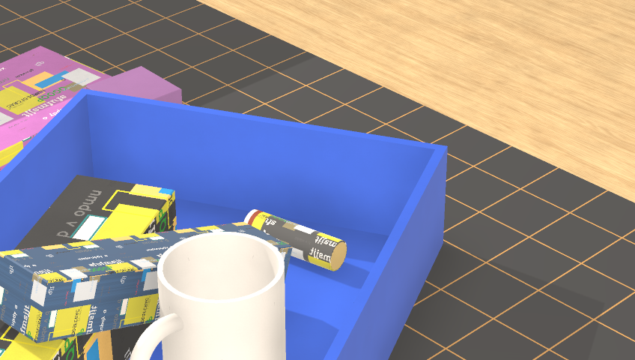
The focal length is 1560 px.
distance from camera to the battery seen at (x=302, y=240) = 101 cm
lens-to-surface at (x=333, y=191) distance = 104 cm
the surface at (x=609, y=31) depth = 302 cm
